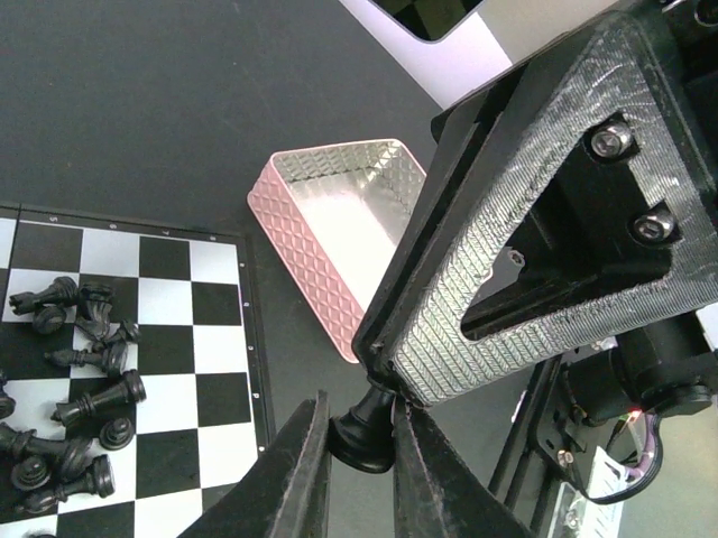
Tool tip moves 10 cm along its heading. Still short of the pink tray at (325, 213) afterwards? yes
to reach the pink tray at (325, 213) do the jaws go right? no
